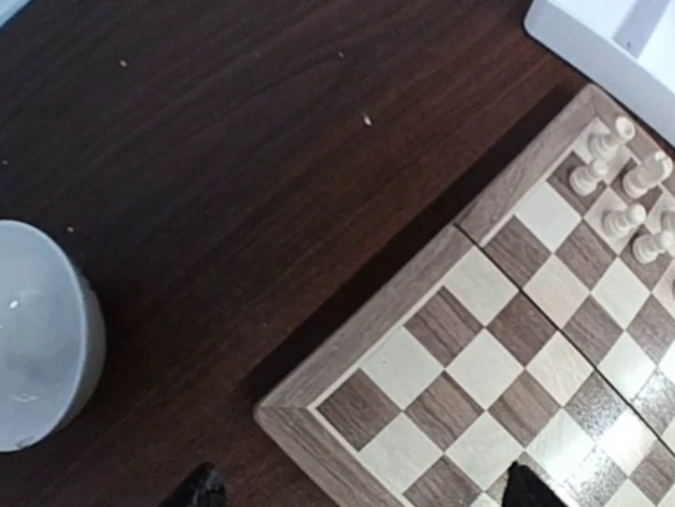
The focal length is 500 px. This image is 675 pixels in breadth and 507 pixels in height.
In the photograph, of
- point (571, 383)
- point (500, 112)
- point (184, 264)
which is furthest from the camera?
point (500, 112)

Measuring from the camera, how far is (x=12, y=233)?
220 mm

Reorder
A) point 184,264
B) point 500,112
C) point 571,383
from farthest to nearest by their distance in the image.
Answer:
point 500,112 > point 184,264 > point 571,383

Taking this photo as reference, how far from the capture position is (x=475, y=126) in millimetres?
299

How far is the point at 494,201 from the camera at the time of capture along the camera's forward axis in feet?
0.851

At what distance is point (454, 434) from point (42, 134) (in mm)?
325

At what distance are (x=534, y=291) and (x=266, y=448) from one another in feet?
0.549

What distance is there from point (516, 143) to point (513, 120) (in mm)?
17

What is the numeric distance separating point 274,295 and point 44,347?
141mm

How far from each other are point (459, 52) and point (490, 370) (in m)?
0.210

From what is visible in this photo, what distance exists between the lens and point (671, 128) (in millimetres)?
285

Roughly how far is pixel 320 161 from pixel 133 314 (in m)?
0.144

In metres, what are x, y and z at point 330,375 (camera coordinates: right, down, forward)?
(-0.003, 0.060, 0.240)

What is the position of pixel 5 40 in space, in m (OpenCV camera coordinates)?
(-0.280, -0.174, 0.325)

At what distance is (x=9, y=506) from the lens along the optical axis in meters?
0.244

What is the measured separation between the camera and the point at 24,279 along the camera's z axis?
0.241m

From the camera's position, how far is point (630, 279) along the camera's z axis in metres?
0.249

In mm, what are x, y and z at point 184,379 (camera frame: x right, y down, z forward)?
(-86, 71, 264)

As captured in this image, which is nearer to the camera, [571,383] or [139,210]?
[571,383]

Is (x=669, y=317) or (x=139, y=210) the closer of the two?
(x=669, y=317)

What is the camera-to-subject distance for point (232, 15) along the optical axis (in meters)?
0.321

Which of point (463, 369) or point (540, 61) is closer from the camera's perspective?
point (463, 369)

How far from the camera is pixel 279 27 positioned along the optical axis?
318 mm
